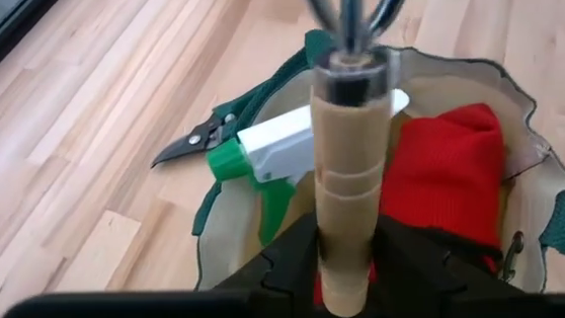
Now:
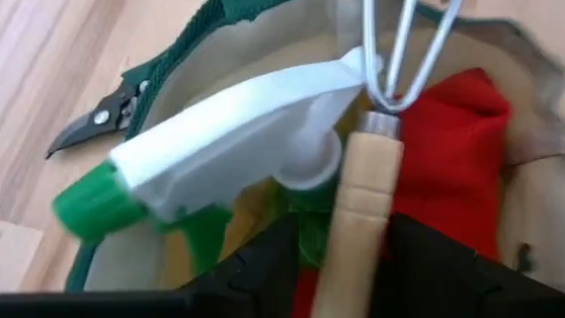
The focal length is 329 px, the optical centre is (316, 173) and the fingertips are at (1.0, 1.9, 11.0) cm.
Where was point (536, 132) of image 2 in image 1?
[524, 149]
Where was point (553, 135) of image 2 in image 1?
[529, 147]
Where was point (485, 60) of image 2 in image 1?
[488, 98]
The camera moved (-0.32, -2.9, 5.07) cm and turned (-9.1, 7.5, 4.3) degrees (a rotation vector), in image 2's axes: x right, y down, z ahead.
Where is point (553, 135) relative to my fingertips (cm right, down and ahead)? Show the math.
In image 1: (529, 147)
Lens distortion: small
Corrected for the turn = (529, 147) rotated by (9.1, -7.5, -4.3) degrees = (473, 83)
Shift in x = 473 - 553 = -80 px
Pixels from centre = 473 - 316 = 157 px
Depth = (focal length * move right - pixels from centre * move ahead) / shift = (329 * (-0.32) - 157 * 5.07) / (-80) = (-105.28 - 795.99) / (-80) = -901.27 / (-80) = 11.3 cm
Right of the camera = (x - centre x) * depth / focal length = (553 - 316) * 11.3 / 329 = 8.1 cm
Down from the camera = (y - centre y) * depth / focal length = (135 - 173) * 11.3 / 329 = -1.3 cm
Offset = (right, down, depth) - fingertips = (8.1, -1.3, 11.3) - (1.0, 1.9, 11.0) = (7.1, -3.2, 0.3) cm
If I closed now, would that point be between the fingertips? no
